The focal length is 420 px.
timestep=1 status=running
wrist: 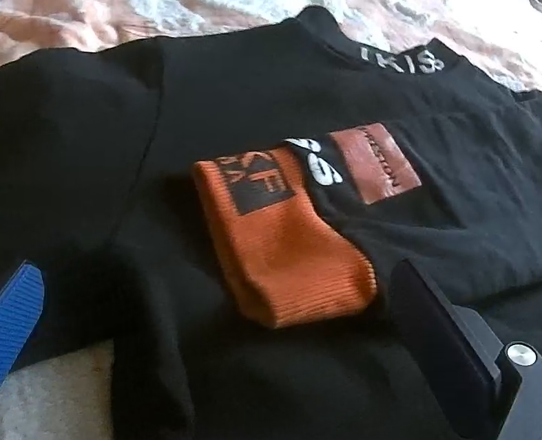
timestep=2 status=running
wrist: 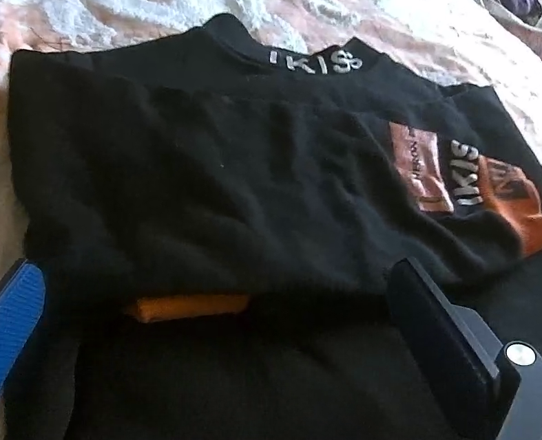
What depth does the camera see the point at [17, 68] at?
0.196 m.
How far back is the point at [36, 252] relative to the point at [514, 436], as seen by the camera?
0.099 m.
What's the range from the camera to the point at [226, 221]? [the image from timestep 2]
0.182 m.
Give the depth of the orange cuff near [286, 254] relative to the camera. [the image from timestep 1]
0.177 m.
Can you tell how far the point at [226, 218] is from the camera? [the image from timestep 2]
0.184 m.
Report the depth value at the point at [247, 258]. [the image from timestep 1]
0.172 m.
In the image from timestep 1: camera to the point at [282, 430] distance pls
0.134 m.
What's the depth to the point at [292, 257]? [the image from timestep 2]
0.179 m.
